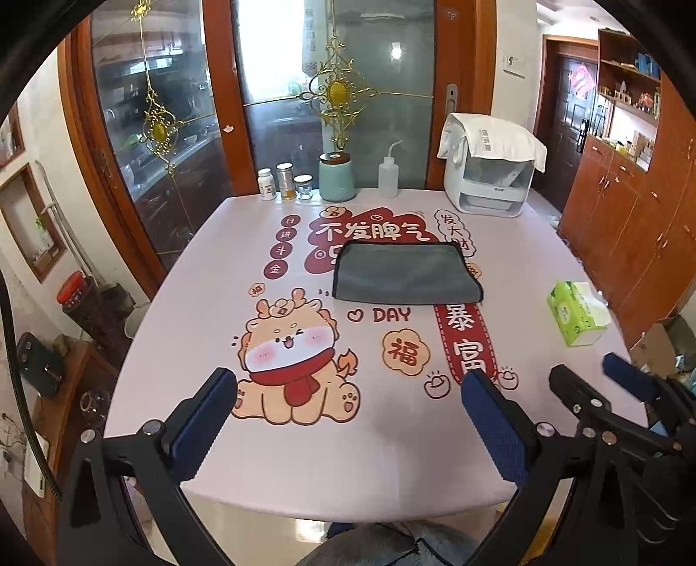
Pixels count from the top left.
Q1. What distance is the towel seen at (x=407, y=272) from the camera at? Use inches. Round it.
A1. 21 inches.

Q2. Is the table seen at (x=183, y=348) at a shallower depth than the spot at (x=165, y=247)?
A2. Yes.

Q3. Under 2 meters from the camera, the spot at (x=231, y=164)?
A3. Yes.

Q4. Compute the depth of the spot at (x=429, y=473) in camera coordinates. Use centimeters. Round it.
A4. 30 centimeters.

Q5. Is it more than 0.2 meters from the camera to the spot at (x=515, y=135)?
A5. Yes.

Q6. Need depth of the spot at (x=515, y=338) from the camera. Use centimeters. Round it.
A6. 44 centimeters.

